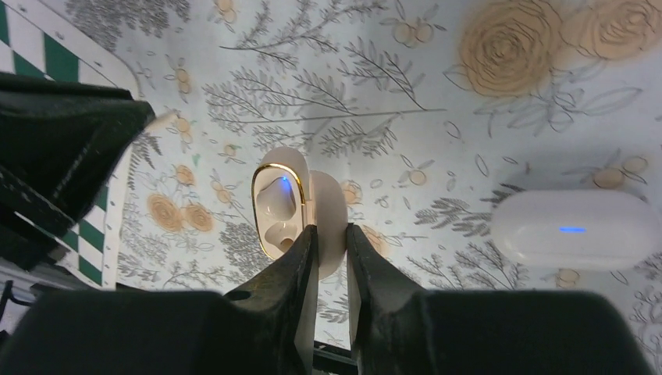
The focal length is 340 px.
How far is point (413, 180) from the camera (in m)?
0.20
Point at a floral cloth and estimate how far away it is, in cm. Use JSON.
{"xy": [458, 103], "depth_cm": 16.8}
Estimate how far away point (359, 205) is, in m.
0.22
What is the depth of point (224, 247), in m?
0.29
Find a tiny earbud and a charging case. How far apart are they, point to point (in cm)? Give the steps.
Tiny earbud: at (274, 201), depth ≈ 14.3 cm
Charging case: at (587, 230), depth ≈ 14.9 cm
Difference across the image ≈ 13.9 cm
Depth difference = 14.9 - 14.3 = 0.6 cm
Total distance = sqrt(difference across the image^2 + depth difference^2) = sqrt(13.9^2 + 0.6^2) = 13.9 cm
